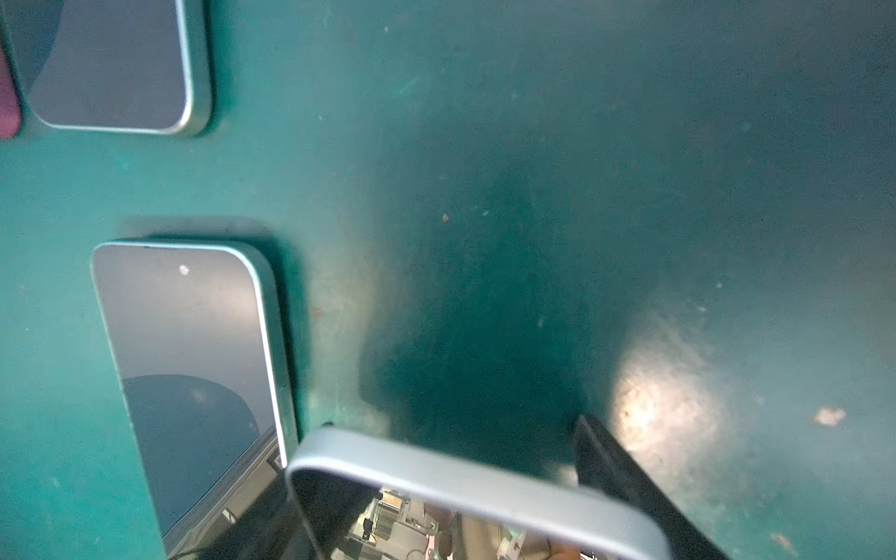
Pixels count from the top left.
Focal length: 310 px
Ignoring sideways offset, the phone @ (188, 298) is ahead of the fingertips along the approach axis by 29 millimetres.
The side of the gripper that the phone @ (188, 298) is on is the left.
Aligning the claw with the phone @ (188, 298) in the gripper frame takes 88 millimetres to the left and 28 millimetres up.
